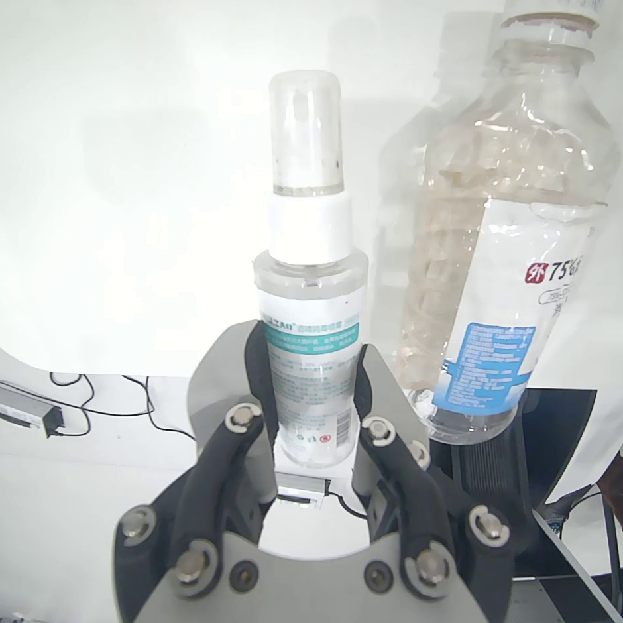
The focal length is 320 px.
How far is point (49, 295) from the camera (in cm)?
20.0
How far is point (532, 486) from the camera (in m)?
0.723
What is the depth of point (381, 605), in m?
0.054
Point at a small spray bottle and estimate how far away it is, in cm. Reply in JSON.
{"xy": [310, 273], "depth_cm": 9.9}
